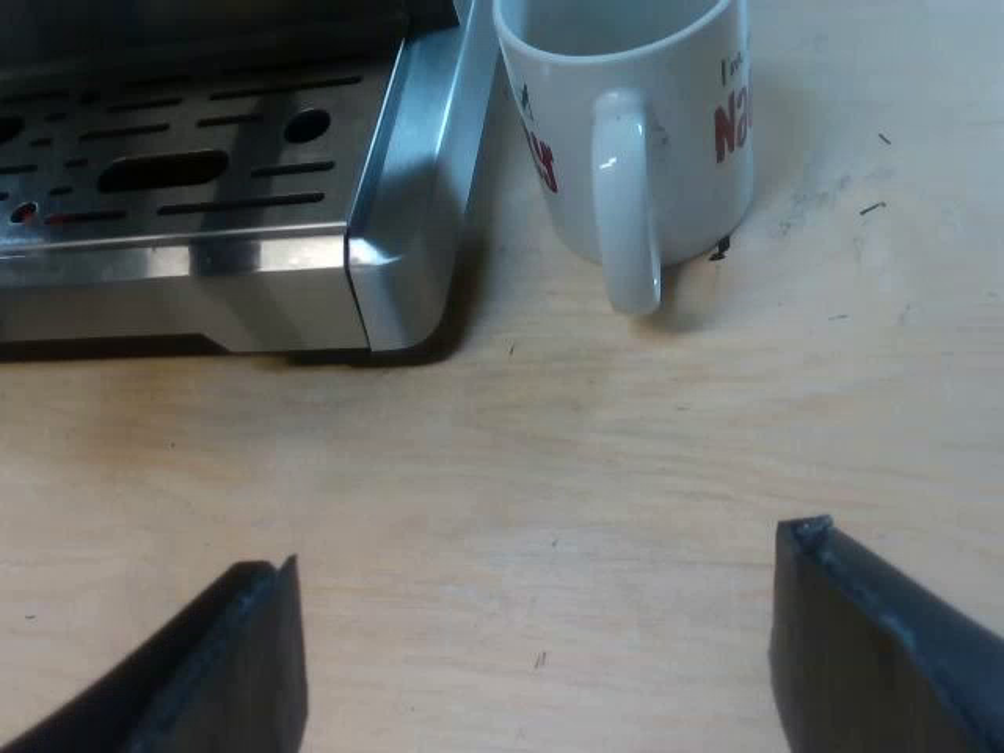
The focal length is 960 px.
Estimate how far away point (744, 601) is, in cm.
27.9
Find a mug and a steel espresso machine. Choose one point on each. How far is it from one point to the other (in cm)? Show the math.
Mug: at (629, 87), depth ≈ 29.0 cm
Steel espresso machine: at (239, 173), depth ≈ 35.5 cm
Offset in the image plane ≈ 13.7 cm
Depth offset = 35.5 − 29.0 = 6.5 cm
Straight-line distance = √(offset in the image plane² + depth offset²) = √(13.7² + 6.5²) = 15.2 cm
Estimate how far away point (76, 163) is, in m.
0.39
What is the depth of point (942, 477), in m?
0.29
